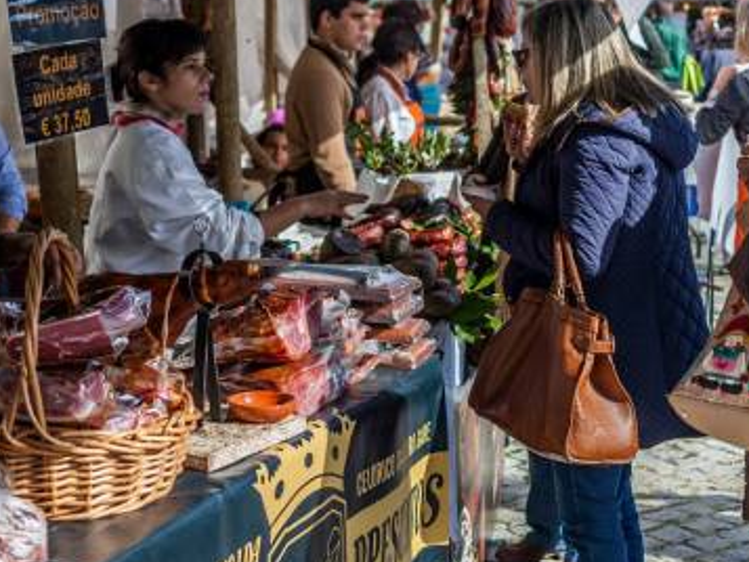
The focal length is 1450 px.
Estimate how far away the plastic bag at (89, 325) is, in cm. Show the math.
Opposite edges: (38, 356), (150, 305)
True size ≈ 21.7 cm
Size in pixels = √((150 − 38)² + (356 − 305)²) = 123 px
Distance from the camera = focal length × true size / size in pixels = 1450 × 21.7 / 123 = 255.8 cm
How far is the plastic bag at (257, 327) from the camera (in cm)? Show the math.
Opposite edges: (214, 330), (312, 330)
True size ≈ 21.1 cm
Size in pixels = 312 − 214 = 98 px
Distance from the camera = focal length × true size / size in pixels = 1450 × 21.1 / 98 = 312.2 cm
